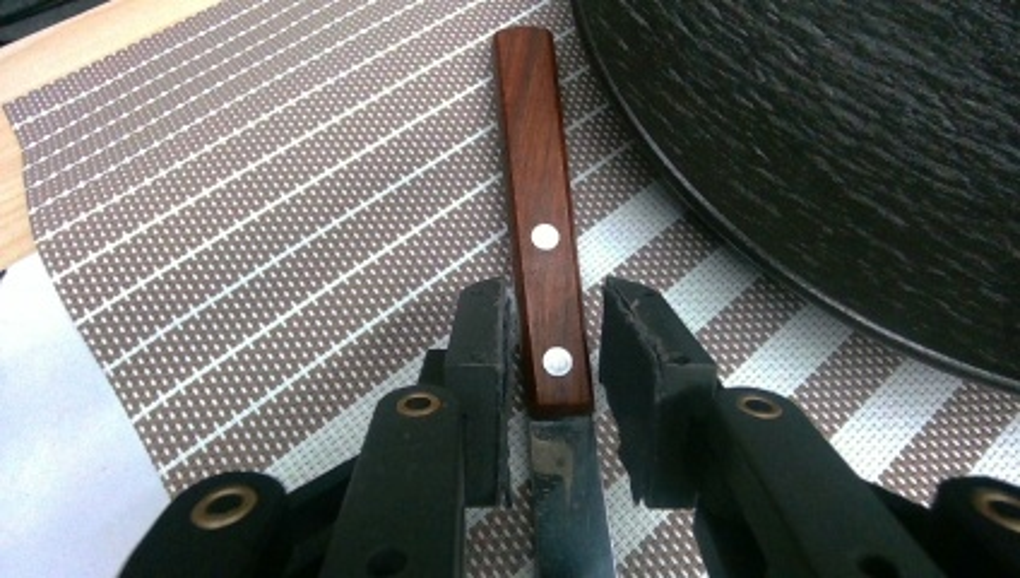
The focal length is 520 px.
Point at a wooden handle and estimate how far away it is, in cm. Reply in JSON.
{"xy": [556, 372], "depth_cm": 8.9}
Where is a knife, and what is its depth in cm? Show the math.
Pixel: (568, 504)
Opposite edges: (518, 305), (580, 299)
Apparent size = √((580 − 518)² + (305 − 299)²) = 62 px
Physical size ≈ 1.1 cm
Distance = focal length × physical size / apparent size = 520 × 1.1 / 62 = 9.2 cm
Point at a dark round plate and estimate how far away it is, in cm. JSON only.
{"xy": [823, 111], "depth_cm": 12.8}
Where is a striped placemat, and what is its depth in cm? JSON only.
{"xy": [263, 177], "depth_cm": 12.6}
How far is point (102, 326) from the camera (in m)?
0.111
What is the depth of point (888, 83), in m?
0.134
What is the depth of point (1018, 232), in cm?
11.6
